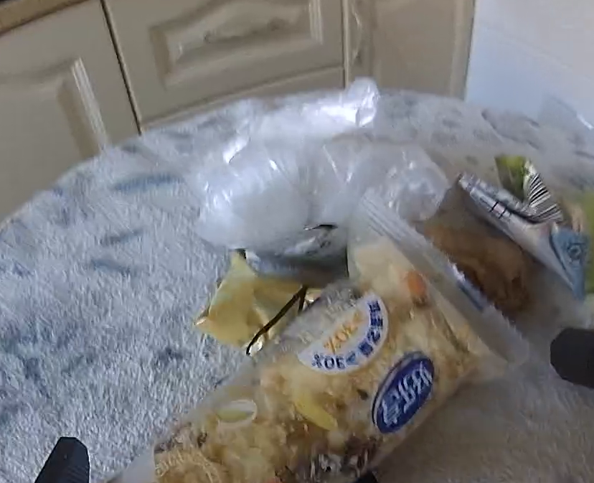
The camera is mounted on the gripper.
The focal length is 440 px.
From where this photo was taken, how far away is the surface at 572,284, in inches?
6.0 in
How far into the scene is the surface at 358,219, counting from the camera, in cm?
13.7 cm
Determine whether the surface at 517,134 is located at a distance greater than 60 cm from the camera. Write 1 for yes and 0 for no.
0
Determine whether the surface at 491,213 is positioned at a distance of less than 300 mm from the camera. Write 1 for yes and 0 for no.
1
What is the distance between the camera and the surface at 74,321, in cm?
16.7 cm
